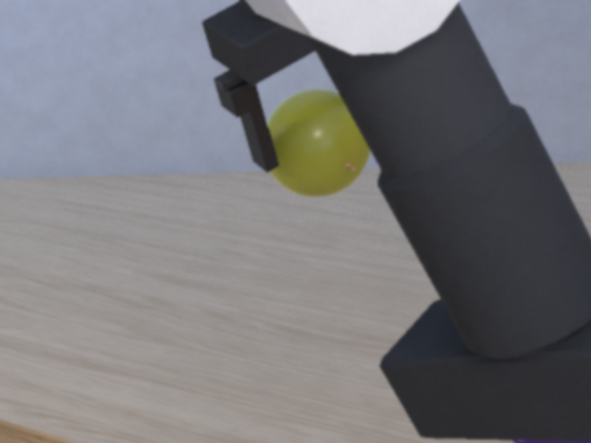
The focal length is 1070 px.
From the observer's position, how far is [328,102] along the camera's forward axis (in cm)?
80.4

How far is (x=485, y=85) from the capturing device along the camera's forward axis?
334 mm

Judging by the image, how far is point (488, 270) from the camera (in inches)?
13.41

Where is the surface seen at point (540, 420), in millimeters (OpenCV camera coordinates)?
(80, 66, 366)

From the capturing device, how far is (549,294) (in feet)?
1.12

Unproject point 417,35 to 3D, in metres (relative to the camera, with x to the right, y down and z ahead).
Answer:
(0.034, -0.053, 0.317)

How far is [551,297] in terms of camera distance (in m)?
0.34

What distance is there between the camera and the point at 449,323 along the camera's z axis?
0.40m

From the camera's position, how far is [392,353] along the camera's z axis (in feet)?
1.32

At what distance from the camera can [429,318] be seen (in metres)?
0.41

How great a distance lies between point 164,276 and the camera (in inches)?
112.70

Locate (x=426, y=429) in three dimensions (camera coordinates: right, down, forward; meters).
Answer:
(0.048, 0.077, 0.405)
